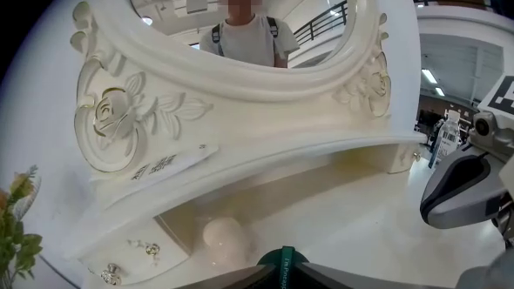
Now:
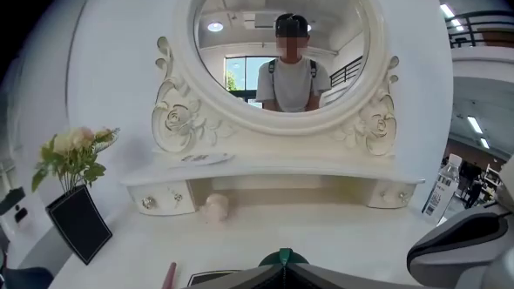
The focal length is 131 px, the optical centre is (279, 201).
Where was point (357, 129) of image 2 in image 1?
[360, 89]
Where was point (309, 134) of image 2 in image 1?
[315, 97]
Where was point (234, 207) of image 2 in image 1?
[248, 225]
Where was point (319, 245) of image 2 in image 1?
[390, 238]
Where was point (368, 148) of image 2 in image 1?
[371, 109]
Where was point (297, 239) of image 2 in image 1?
[367, 242]
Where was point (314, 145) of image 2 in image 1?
[320, 112]
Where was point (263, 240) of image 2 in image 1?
[332, 265]
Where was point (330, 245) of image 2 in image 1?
[399, 233]
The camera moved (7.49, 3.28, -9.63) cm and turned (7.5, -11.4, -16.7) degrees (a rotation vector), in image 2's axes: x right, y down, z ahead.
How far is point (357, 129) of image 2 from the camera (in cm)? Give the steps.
Match in image 1: (360, 89)
Lens distortion: too large to triangulate
Depth ≈ 28.7 cm
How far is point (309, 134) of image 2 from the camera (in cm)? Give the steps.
Match in image 1: (315, 97)
Lens distortion: too large to triangulate
Depth ≈ 28.5 cm
